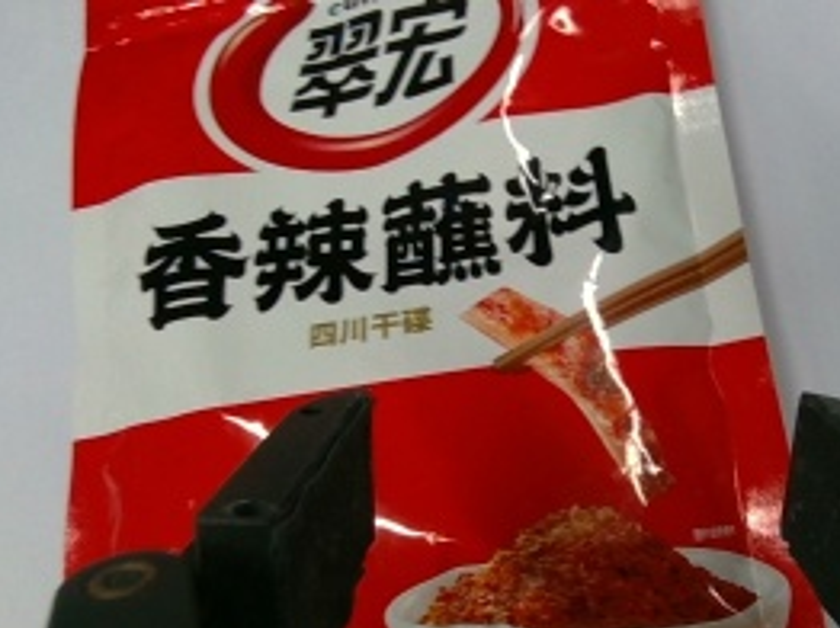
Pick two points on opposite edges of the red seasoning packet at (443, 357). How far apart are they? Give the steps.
True size ≈ 15.4 cm
Opposite edges: (81, 357), (767, 357)
Size in the image = 767 - 81 = 686 px
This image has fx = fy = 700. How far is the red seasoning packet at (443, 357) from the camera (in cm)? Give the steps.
Depth = focal length · true size / size in the image = 700 · 15.4 / 686 = 15.7 cm
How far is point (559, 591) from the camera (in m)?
0.131
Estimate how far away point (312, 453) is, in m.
0.078
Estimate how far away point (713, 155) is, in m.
0.149
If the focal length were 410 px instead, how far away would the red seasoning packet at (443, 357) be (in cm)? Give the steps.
Depth = focal length · true size / size in the image = 410 · 15.4 / 686 = 9.2 cm
